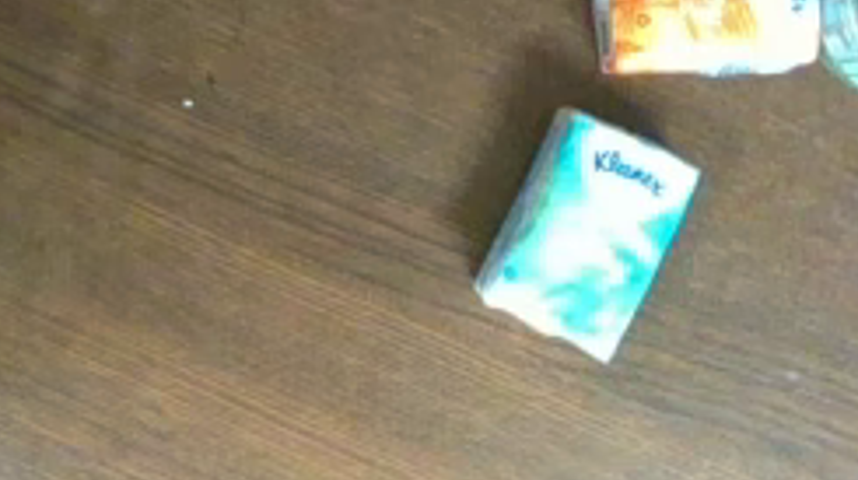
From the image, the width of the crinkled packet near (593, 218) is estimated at 0.052 m.
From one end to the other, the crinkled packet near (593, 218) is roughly 0.074 m.
